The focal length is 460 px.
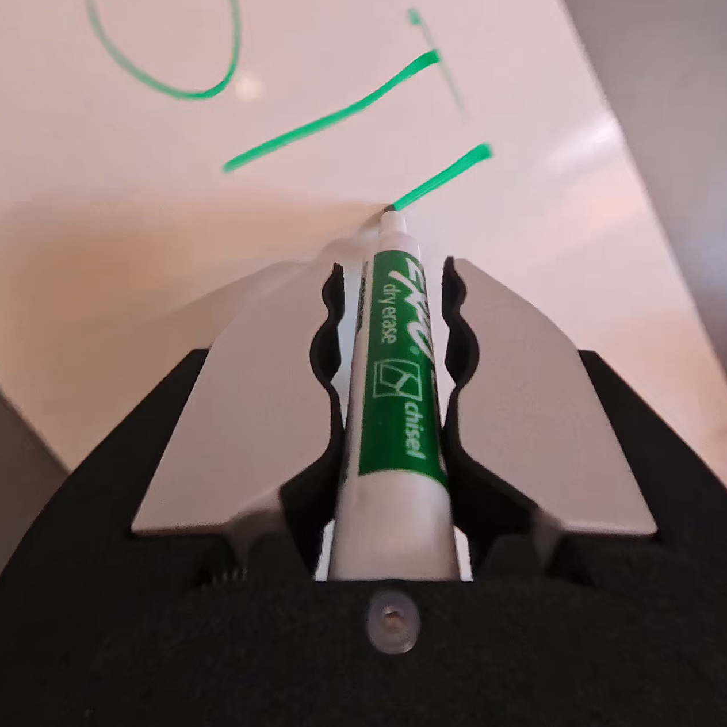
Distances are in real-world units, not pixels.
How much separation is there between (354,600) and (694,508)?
0.048 metres

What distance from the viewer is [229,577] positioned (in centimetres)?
7.1

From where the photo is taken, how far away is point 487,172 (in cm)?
14.5

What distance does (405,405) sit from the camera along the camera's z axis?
0.263ft

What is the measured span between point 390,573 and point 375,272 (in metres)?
0.070

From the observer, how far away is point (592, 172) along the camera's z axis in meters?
0.144

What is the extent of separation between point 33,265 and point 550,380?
169 millimetres

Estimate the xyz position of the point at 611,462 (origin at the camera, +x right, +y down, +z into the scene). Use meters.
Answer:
(0.038, 0.014, 0.071)

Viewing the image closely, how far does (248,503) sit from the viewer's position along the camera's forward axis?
0.070 meters

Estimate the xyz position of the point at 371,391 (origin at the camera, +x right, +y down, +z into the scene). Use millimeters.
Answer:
(2, 4, 84)

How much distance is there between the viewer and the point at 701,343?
0.164 metres

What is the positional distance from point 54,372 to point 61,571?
13.4 cm

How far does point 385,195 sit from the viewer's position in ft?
0.489

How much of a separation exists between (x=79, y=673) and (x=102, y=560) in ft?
0.044

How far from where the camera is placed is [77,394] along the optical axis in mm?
178

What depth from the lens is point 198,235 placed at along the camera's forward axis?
0.156 meters

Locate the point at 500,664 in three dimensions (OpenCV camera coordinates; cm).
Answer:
(1.4, 2.9, 5.1)
